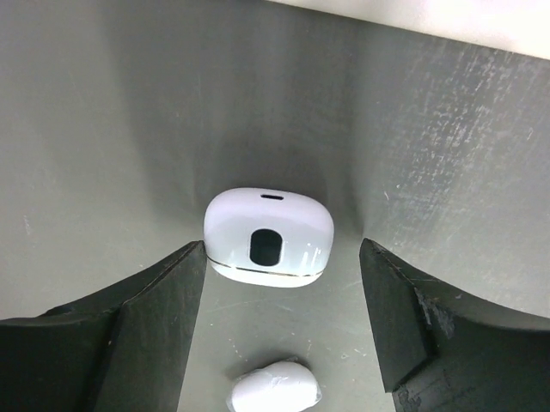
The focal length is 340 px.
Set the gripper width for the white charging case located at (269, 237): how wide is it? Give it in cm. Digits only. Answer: 5.1
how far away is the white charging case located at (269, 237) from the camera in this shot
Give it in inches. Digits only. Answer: 5.0
